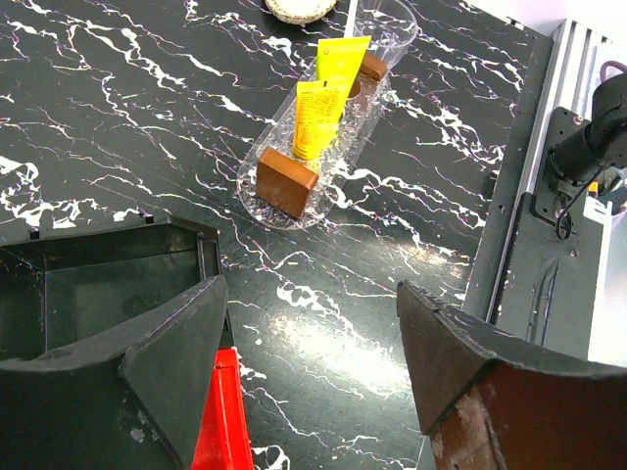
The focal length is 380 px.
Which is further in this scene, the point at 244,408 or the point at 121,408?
the point at 244,408

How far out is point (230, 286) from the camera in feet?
1.322

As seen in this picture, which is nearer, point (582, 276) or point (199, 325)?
point (199, 325)

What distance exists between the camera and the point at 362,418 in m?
0.383

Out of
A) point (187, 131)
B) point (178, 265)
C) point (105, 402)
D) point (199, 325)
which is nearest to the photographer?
point (105, 402)

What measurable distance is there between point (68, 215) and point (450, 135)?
18.85 inches

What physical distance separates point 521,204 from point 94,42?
58.6 centimetres

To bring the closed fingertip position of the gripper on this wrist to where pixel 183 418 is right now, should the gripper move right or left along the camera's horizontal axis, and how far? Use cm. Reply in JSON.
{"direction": "left", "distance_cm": 3.4}

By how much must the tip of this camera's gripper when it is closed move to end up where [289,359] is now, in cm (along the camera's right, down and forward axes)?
(-2.4, 10.5, 24.0)

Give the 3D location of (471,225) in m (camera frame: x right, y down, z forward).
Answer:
(0.199, -0.016, 0.484)

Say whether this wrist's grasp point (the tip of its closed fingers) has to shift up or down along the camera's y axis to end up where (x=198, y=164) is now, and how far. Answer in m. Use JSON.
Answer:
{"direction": "up", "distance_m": 0.105}

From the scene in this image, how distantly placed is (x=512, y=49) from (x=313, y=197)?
440 millimetres

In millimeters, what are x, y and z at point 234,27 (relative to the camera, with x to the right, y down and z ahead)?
(-110, -289, 519)

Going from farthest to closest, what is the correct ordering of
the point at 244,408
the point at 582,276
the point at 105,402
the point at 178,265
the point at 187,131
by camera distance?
1. the point at 582,276
2. the point at 187,131
3. the point at 178,265
4. the point at 244,408
5. the point at 105,402

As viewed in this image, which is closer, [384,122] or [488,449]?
[488,449]

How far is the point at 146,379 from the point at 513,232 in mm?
509

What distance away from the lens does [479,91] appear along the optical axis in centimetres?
56.4

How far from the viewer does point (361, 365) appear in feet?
1.314

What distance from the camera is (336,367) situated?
1.298ft

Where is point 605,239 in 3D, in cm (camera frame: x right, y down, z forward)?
(39.5, 0.1, 51.3)

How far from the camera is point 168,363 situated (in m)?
0.091

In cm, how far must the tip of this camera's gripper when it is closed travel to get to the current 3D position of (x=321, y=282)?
27.5

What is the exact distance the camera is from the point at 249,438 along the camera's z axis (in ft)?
1.177

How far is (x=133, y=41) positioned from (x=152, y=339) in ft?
1.706

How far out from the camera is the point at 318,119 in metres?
0.342

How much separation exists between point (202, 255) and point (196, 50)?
0.297 metres

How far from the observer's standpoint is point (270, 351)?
0.389 metres
